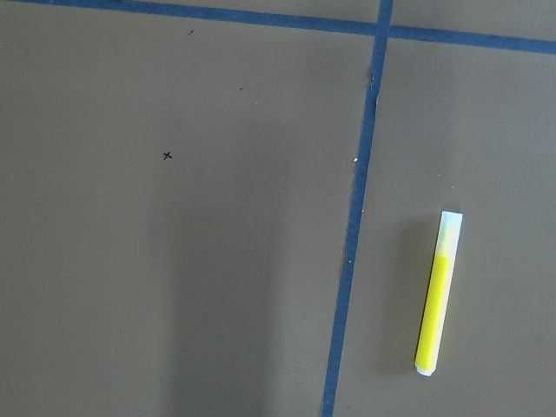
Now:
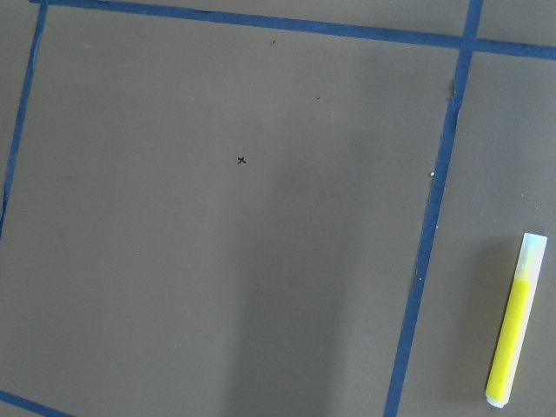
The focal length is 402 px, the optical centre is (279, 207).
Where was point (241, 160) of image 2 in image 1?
[166, 155]
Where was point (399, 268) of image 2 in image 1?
[329, 253]
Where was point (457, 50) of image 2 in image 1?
[373, 37]
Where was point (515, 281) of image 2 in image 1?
[436, 257]
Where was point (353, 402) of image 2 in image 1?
[294, 385]
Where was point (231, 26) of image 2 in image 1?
[146, 16]
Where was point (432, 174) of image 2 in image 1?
[355, 160]
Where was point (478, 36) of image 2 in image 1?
[391, 22]
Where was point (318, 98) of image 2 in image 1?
[241, 89]
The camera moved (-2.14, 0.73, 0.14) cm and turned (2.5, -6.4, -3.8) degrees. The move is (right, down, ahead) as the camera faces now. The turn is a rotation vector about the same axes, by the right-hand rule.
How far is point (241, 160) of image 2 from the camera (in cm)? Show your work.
Match in image 1: (166, 155)
Lens distortion: small
Without the rotation = (166, 155) rotated by (-2.5, 6.4, 3.8) degrees = (217, 168)
Shift in x = 217 − 241 = -24 px
Pixels from centre = 217 − 279 = -62 px
Depth = (focal length × move right − pixels from centre × move ahead) ÷ shift = (402 × (-2.14) − (-62) × 0.14) ÷ (-24) = (-860.28 − (-8.68)) ÷ (-24) = -851.6 ÷ (-24) = 35.5 cm
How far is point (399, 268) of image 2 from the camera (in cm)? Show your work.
Match in image 1: (329, 253)
Lens distortion: small
Without the rotation = (329, 253) rotated by (-2.5, 6.4, 3.8) degrees = (372, 277)
Shift in x = 372 − 399 = -27 px
Pixels from centre = 372 − 279 = 93 px
Depth = (focal length × move right − pixels from centre × move ahead) ÷ shift = (402 × (-2.14) − 93 × 0.14) ÷ (-27) = (-860.28 − 13.02) ÷ (-27) = -873.3 ÷ (-27) = 32.3 cm
